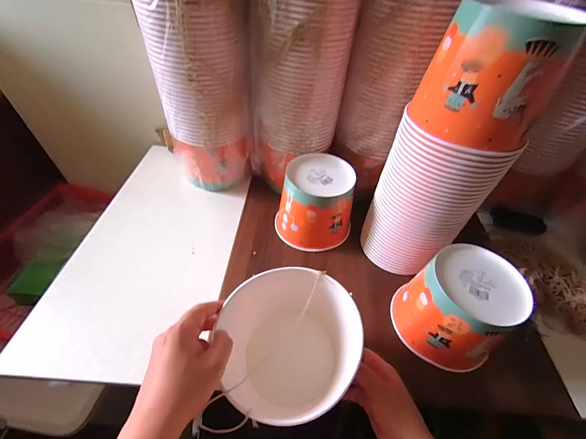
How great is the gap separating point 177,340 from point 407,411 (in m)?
0.26

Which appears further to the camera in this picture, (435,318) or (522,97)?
(435,318)

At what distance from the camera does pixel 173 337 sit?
267mm

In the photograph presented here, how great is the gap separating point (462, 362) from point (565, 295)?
276mm

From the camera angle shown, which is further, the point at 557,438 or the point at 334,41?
the point at 557,438

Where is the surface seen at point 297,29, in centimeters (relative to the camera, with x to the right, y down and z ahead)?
(0.7, -27.9, 42.7)

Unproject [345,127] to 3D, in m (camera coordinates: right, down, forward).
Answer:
(0.107, -0.184, 0.574)

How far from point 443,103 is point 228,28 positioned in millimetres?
337

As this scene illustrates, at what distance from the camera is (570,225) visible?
23.47 inches

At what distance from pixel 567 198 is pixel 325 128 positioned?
538 millimetres

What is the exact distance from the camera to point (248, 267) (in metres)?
0.54

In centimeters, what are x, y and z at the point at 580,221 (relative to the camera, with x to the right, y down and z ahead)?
(61.2, 0.4, 58.3)

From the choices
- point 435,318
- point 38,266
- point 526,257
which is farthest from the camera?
point 38,266

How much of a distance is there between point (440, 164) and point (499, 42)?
0.460ft

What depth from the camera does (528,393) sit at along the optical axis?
1.350ft

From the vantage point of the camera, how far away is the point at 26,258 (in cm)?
80.6

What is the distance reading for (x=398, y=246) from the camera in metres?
0.51

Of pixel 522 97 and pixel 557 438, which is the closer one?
pixel 522 97

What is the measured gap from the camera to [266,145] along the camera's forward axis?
586 mm

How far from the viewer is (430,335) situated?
0.41 metres

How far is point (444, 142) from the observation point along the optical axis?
1.180 ft

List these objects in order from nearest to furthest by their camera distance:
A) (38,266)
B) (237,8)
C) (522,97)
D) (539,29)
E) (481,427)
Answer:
(539,29) < (522,97) < (237,8) < (481,427) < (38,266)

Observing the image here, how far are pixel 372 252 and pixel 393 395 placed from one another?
28.2 cm
